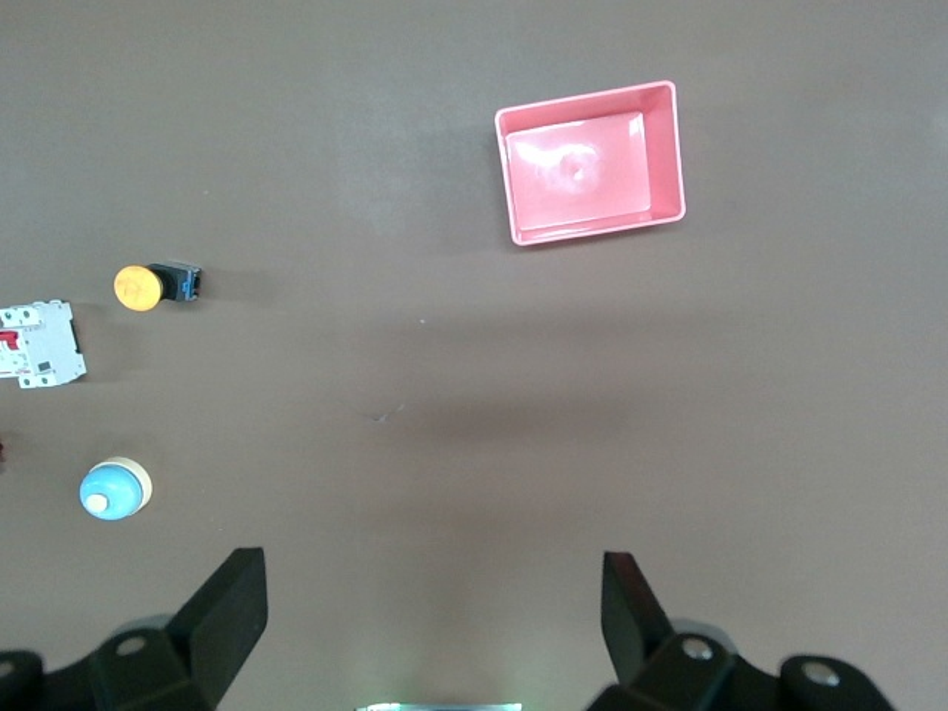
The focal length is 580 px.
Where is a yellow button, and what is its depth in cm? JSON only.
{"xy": [139, 289], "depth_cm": 48.1}
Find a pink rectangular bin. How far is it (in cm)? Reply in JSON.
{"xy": [590, 162], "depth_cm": 52.8}
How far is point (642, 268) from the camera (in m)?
0.551
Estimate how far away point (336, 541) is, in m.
0.622
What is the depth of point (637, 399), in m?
0.580
